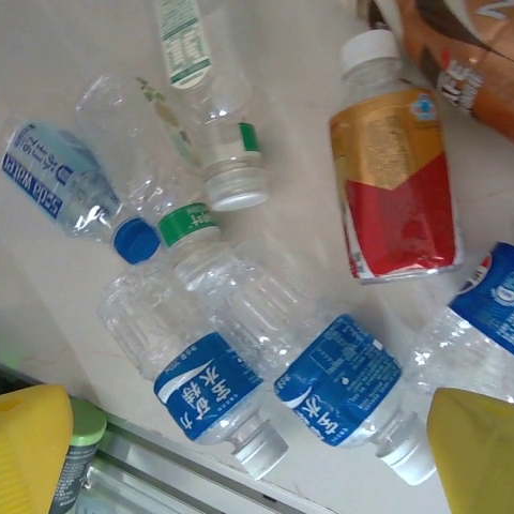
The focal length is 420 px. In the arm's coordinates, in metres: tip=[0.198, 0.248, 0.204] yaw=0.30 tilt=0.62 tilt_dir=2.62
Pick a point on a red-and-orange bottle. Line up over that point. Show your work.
Red-and-orange bottle: pixel (395, 182)
Going straight down, the gripper lands at: (382, 304)
Error right in the picture: about 0.015 m
Error up in the picture: about 0.068 m
Picture right, in the arm's axes = (cos(yaw), sin(yaw)) = (cos(0.30), sin(0.30)) = (0.955, 0.296)
Picture up, in the arm's axes = (-sin(yaw), cos(yaw)) = (-0.296, 0.955)
Move = error right * picture right + error up * picture up = 0.015 * (0.955, 0.296) + 0.068 * (-0.296, 0.955) = (-0.006, 0.069) m
Goal = tip + move = (0.198, 0.248) + (-0.006, 0.069) = (0.192, 0.317) m
Length of the move = sqrt((-0.006)^2 + 0.069^2) = 0.069 m
Lined up before the move (within 0.02 m)? 0.069 >= 0.02, so no
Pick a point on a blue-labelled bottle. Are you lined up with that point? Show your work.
Blue-labelled bottle: pixel (197, 391)
Going straight down, the gripper lands at: (382, 304)
Error right in the picture: about -0.099 m
Error up in the picture: about -0.053 m
Picture right, in the arm's axes = (cos(yaw), sin(yaw)) = (cos(0.30), sin(0.30)) = (0.955, 0.296)
Picture up, in the arm's axes = (-sin(yaw), cos(yaw)) = (-0.296, 0.955)
Move = error right * picture right + error up * picture up = -0.099 * (0.955, 0.296) + (-0.053) * (-0.296, 0.955) = (-0.079, -0.080) m
Goal = tip + move = (0.198, 0.248) + (-0.079, -0.080) = (0.119, 0.168) m
Length of the move = sqrt((-0.079)^2 + (-0.080)^2) = 0.112 m
Lined up (within 0.02 m)? 0.112 >= 0.02, so no
